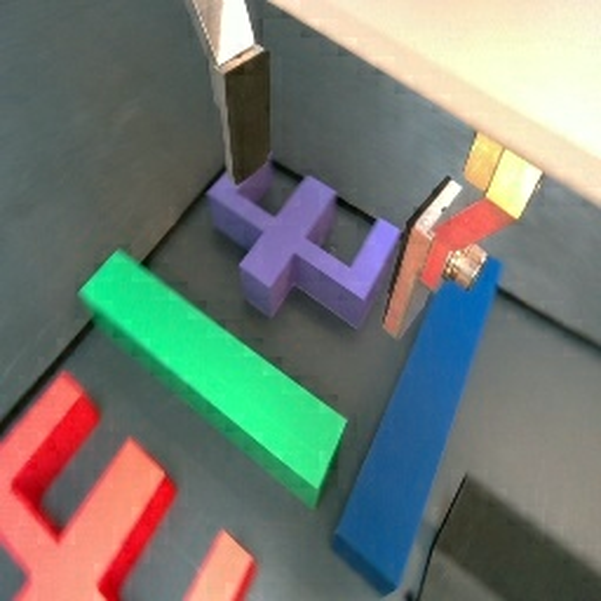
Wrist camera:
- point 224,517 distance from viewpoint: 9.1 inches
- point 259,238 depth from viewpoint: 12.2 inches
- range to point 491,494: 8.1 inches
- estimated depth of point 581,362: 11.3 inches
- nearer the camera, point 426,104 or point 132,294: Point 132,294
- distance from camera to point 294,397: 9.1 inches
